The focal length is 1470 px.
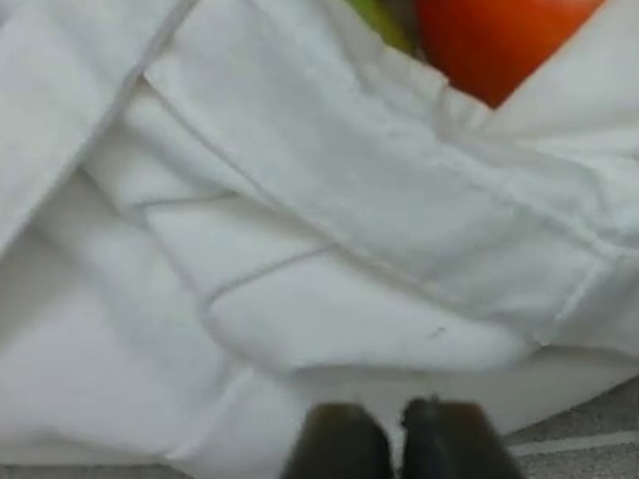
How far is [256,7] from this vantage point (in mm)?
203

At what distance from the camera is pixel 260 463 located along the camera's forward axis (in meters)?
0.24

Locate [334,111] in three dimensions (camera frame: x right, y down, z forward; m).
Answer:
(0.002, -0.018, 0.201)

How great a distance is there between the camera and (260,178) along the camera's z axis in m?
0.21

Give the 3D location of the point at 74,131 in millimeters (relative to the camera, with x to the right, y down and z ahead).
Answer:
(-35, -15, 208)

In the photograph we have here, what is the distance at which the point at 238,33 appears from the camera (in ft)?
0.67

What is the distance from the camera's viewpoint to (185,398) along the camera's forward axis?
0.23 meters

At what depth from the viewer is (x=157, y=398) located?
0.777ft

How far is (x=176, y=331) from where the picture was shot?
0.765 feet

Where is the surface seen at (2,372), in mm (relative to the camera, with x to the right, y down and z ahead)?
(-51, 21, 240)

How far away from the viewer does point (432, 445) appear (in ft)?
0.35

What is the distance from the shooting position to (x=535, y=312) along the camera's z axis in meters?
0.21
